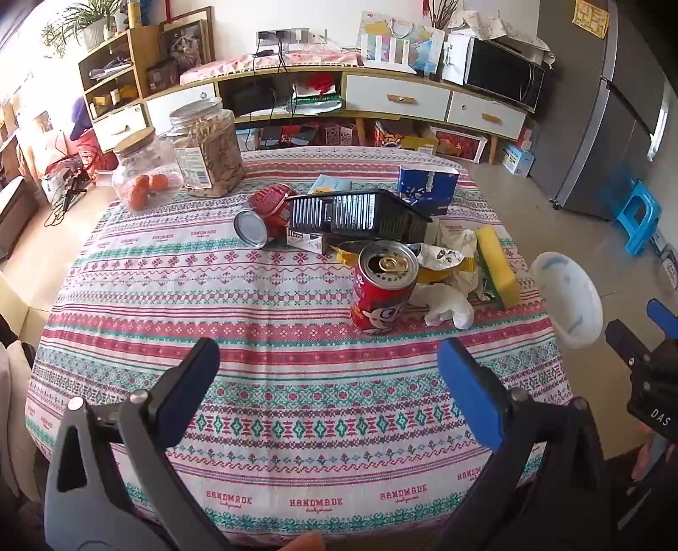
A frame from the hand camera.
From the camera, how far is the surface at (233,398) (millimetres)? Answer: 198 millimetres
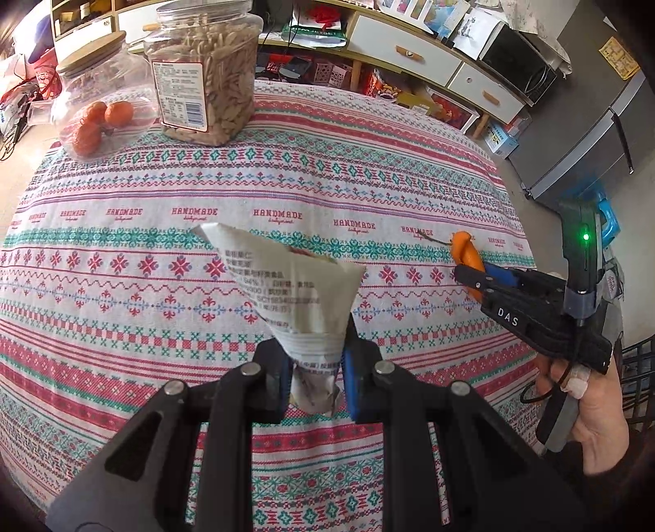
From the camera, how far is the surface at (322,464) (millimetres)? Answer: 133 millimetres
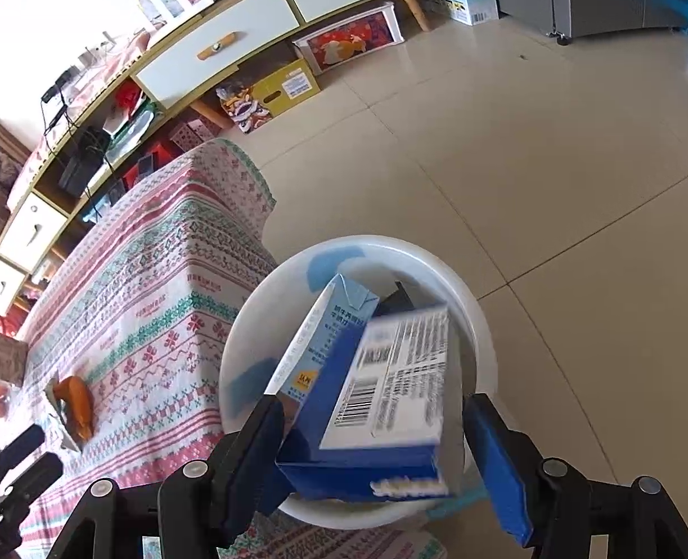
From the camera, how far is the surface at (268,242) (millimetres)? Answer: 720 millimetres
